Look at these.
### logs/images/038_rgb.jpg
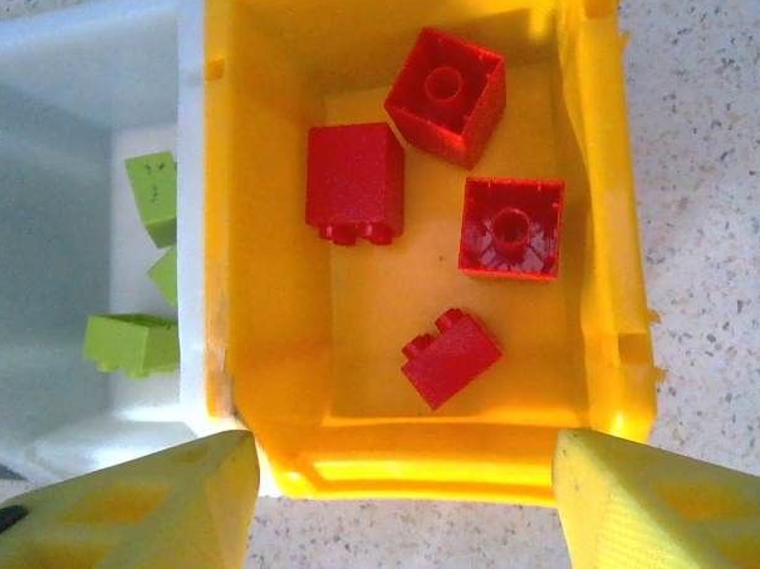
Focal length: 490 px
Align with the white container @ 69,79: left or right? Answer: Left.
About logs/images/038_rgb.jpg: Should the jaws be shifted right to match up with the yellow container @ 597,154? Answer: Yes.
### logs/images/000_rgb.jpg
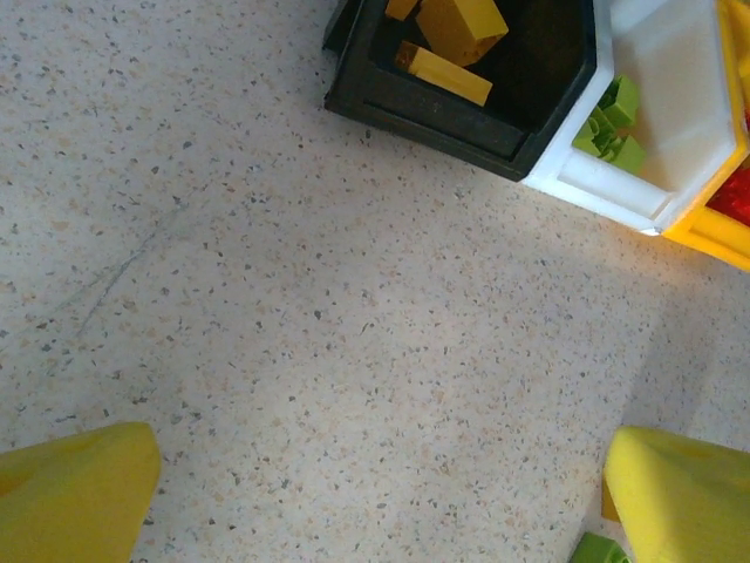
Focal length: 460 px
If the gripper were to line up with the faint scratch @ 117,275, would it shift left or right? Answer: Left.
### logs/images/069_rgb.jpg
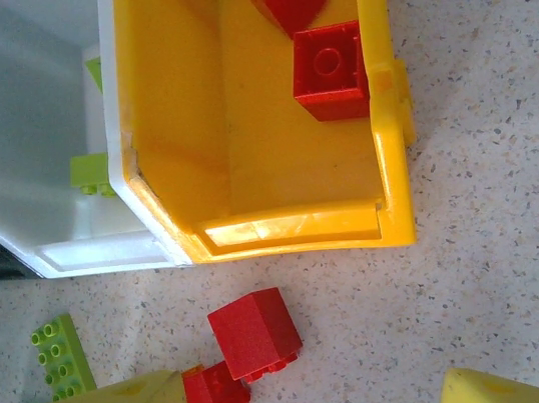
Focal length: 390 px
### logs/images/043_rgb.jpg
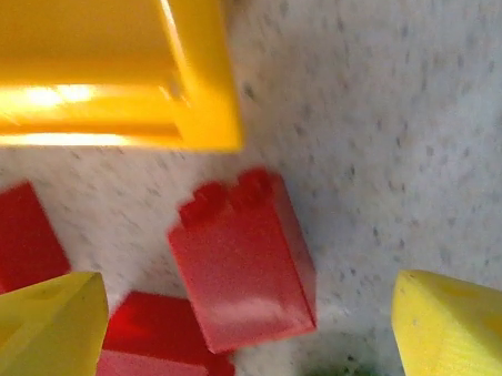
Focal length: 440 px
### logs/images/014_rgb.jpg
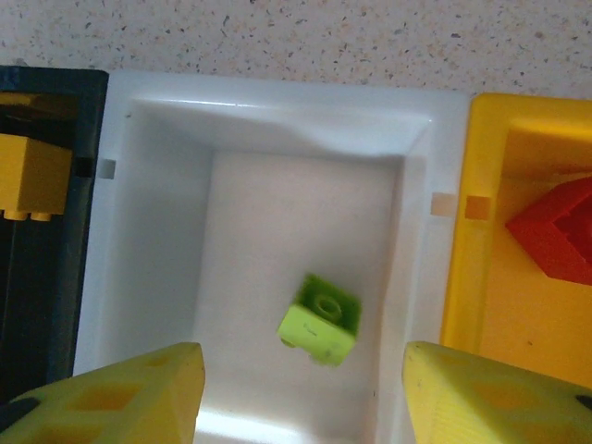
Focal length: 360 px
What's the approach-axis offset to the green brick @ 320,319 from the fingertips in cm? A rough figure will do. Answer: 5 centimetres.
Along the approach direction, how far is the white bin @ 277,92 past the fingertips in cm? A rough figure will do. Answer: 6 centimetres.
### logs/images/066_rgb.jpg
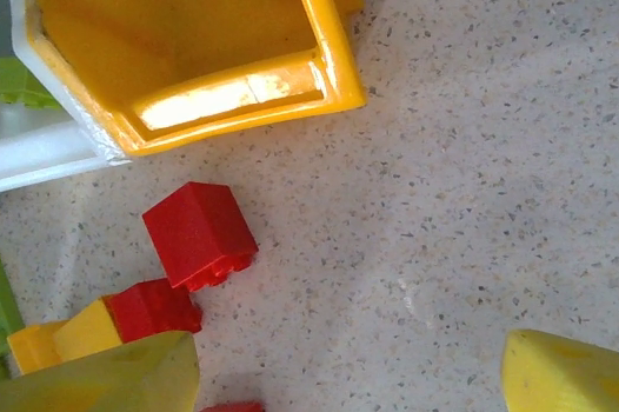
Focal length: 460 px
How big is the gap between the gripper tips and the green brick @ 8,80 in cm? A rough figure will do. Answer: 26 centimetres.
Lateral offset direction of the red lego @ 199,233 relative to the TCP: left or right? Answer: Left.
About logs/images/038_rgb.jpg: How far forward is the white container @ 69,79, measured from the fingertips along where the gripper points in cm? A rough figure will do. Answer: 15 centimetres.
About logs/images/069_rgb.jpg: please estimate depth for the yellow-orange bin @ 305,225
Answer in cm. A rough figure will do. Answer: 19 centimetres.
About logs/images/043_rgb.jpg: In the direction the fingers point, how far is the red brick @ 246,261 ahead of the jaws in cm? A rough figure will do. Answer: 2 centimetres.
